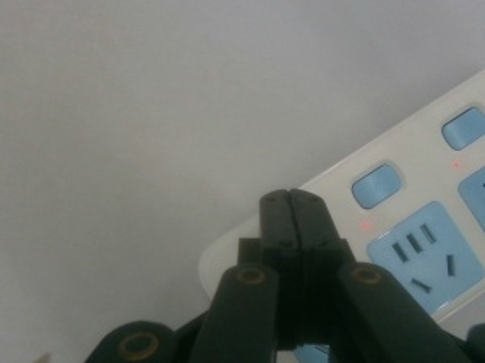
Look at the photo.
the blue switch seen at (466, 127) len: 1.8 cm.
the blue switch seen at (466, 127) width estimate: 1.1 cm.
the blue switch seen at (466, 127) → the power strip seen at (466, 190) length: 2.4 cm.
